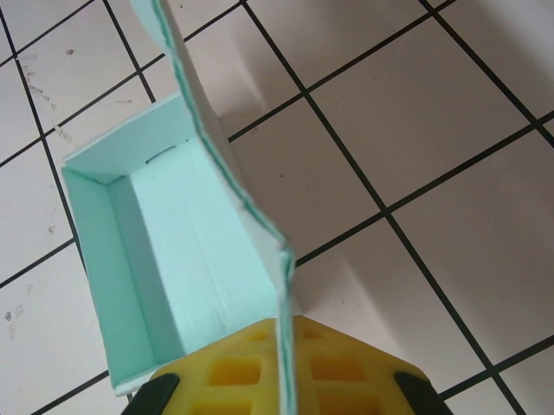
- the paper box at (174, 251) camera depth (centimeters): 23
- measured depth of the spot at pixel (21, 249) (centimeters): 27
- the spot at pixel (370, 30) camera range (centimeters): 24
